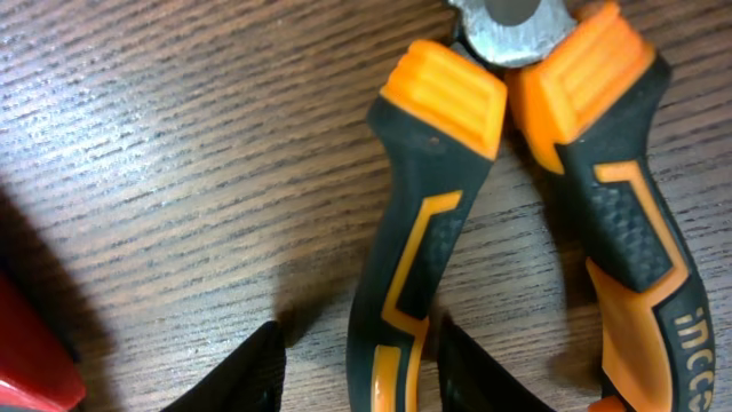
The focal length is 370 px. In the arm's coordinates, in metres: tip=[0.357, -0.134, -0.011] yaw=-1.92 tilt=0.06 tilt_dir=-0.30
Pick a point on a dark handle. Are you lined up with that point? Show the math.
Dark handle: pixel (440, 167)
Where the gripper would land: (361, 340)
Gap right in the picture ≈ 0.013 m
Gap up in the picture ≈ 0.051 m
Picture right, in the arm's axes = (cos(yaw), sin(yaw)) = (cos(-1.92), sin(-1.92)) = (-0.342, -0.940)
Picture up, in the arm's axes = (-sin(yaw), cos(yaw)) = (0.940, -0.342)
Move = gap right × picture right + gap up × picture up = 0.013 × (-0.342, -0.940) + 0.051 × (0.940, -0.342) = (0.043, -0.030) m
Target = tip + move = (0.357, -0.134) + (0.043, -0.030) = (0.400, -0.164) m
Distance to move = √(0.043² + (-0.030)²) = 0.052 m
Lined up (within 0.02 m)? 0.052 ≥ 0.02, so no
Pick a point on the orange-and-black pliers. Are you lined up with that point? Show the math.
Orange-and-black pliers: pixel (583, 89)
Where the gripper would land: (361, 340)
Gap right in the picture ≈ 0.034 m
Gap up in the picture ≈ 0.062 m
Picture right, in the arm's axes = (cos(yaw), sin(yaw)) = (cos(-1.92), sin(-1.92)) = (-0.342, -0.940)
Picture up, in the arm's axes = (-sin(yaw), cos(yaw)) = (0.940, -0.342)
Move = gap right × picture right + gap up × picture up = 0.034 × (-0.342, -0.940) + 0.062 × (0.940, -0.342) = (0.047, -0.053) m
Target = tip + move = (0.357, -0.134) + (0.047, -0.053) = (0.404, -0.187) m
Distance to move = √(0.047² + (-0.053)²) = 0.071 m
Lined up (within 0.02 m)? 0.071 ≥ 0.02, so no
